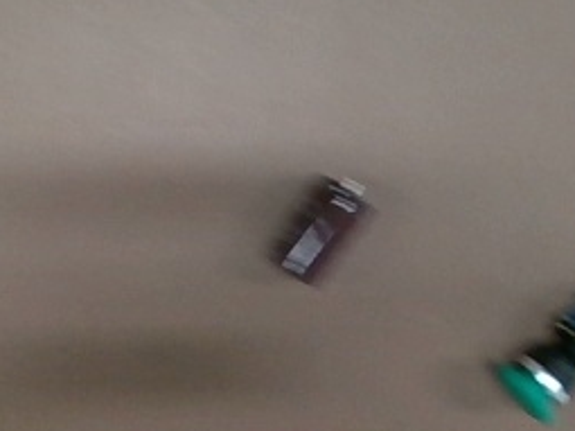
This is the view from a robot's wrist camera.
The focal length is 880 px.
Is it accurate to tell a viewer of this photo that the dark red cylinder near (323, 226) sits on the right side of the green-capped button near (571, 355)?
no

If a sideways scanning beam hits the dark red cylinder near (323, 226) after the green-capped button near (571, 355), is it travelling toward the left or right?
left

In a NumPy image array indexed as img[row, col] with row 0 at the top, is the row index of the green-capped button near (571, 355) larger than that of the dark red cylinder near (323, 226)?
yes

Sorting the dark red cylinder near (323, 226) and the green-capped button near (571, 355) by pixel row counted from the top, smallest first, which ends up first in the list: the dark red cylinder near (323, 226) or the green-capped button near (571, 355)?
the dark red cylinder

